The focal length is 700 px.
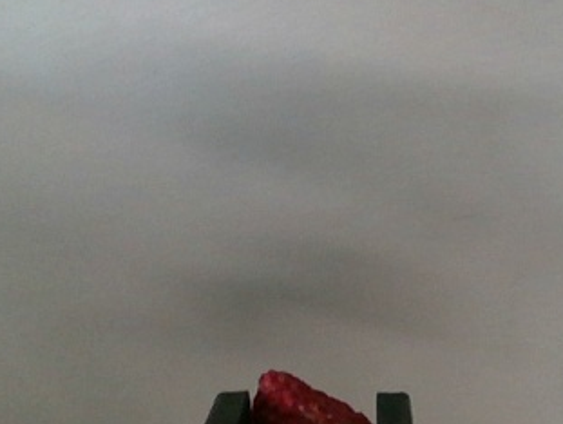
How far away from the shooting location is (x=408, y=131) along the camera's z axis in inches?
10.85

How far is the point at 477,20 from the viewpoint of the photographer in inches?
10.21

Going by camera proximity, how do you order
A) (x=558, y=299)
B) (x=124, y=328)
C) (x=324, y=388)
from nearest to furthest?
(x=558, y=299)
(x=324, y=388)
(x=124, y=328)

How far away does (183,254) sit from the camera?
0.322 m

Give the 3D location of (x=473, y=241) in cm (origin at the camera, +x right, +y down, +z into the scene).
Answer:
(7.6, 1.2, 27.1)

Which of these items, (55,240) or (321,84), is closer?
(321,84)

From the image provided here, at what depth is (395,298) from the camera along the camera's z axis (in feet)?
0.942

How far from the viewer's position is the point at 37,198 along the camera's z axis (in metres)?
0.348

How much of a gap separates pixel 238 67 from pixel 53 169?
0.106 m

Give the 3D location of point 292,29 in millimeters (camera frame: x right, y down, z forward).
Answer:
(5, -76, 289)

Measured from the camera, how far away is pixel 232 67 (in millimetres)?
302

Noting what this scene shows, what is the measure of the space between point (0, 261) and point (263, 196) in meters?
0.145

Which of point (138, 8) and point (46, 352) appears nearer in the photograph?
point (138, 8)

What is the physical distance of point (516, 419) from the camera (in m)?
0.274

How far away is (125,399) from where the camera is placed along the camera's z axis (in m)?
0.344

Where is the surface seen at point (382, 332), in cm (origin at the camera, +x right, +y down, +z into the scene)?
(4.3, 5.0, 29.1)

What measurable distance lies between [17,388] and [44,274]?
0.204 ft

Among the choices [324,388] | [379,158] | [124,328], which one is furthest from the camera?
[124,328]

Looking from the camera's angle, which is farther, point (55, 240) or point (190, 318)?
point (55, 240)

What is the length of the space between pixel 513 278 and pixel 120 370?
0.188m

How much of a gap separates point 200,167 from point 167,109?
3.0 centimetres

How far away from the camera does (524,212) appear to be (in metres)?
0.262

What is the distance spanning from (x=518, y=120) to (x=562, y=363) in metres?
0.096
